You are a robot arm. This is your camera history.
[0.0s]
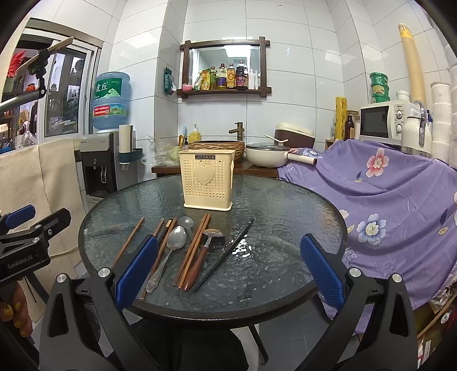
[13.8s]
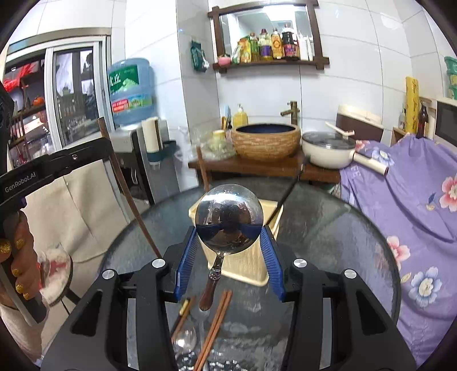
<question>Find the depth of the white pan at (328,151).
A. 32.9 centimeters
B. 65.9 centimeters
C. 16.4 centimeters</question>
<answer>B</answer>
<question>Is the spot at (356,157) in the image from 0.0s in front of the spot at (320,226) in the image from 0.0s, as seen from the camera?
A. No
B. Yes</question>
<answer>A</answer>
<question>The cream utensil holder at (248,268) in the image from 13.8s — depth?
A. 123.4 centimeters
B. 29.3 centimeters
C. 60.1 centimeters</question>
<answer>B</answer>
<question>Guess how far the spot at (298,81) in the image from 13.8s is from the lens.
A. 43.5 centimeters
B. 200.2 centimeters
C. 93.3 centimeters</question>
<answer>C</answer>
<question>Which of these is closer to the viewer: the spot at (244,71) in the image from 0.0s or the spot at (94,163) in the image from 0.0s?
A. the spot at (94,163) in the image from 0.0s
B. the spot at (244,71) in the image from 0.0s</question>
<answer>A</answer>
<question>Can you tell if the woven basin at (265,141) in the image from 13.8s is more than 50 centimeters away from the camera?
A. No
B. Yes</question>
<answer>B</answer>
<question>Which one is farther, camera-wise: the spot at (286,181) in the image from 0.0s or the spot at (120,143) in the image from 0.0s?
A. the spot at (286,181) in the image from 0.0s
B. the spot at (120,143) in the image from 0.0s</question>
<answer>B</answer>
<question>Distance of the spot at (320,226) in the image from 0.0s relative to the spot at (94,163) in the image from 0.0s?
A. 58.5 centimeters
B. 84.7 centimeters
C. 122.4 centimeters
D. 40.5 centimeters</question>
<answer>C</answer>
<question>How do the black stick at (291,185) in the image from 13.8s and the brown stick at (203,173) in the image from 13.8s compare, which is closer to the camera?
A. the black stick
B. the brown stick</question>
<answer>A</answer>
